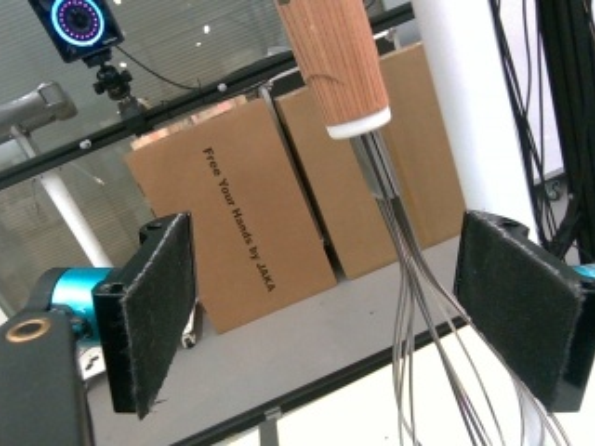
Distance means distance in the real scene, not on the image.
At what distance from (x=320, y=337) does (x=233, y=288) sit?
471 millimetres

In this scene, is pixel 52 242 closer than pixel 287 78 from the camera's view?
No

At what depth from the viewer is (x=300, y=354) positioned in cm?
164.0

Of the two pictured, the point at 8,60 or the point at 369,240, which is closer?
the point at 369,240

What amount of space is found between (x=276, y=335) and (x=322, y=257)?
16.32 inches

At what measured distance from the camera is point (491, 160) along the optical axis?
12.0 cm

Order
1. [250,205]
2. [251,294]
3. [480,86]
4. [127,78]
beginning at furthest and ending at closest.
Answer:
[251,294]
[250,205]
[127,78]
[480,86]

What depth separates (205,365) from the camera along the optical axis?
179.8 cm

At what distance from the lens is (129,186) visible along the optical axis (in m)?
2.314

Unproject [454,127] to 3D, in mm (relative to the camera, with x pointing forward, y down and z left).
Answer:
(122, -29, -47)

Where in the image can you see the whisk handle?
(337,62)

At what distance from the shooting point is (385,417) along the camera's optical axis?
0.399 m

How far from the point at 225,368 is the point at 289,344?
293 mm

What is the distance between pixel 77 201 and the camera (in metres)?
2.280

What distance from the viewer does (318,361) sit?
5.137 feet

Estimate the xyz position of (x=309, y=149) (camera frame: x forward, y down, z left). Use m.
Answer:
(1.737, -0.314, -0.050)

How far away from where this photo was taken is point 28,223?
228.7cm

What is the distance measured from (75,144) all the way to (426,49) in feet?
3.314
